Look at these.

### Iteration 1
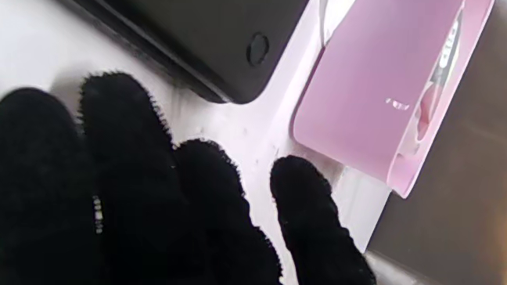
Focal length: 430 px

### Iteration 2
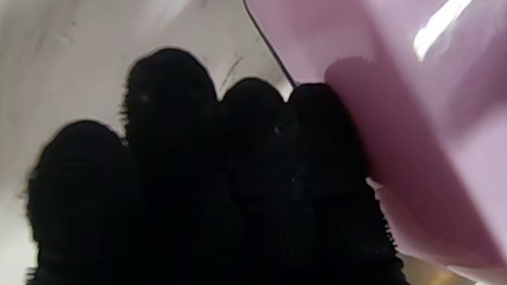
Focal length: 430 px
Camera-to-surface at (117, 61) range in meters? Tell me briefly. Roughly 0.137m.
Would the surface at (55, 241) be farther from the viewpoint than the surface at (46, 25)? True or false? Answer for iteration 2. false
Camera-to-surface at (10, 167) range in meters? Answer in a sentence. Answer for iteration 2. That's 0.143m.
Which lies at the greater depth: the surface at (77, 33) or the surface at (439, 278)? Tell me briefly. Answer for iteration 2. The surface at (439, 278), by depth.
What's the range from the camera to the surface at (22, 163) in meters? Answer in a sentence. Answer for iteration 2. Its depth is about 0.144m.
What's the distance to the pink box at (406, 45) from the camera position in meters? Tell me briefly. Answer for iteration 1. Approximately 0.212m.
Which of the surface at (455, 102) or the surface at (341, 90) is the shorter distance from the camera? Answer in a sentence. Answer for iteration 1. The surface at (341, 90) sits closer.
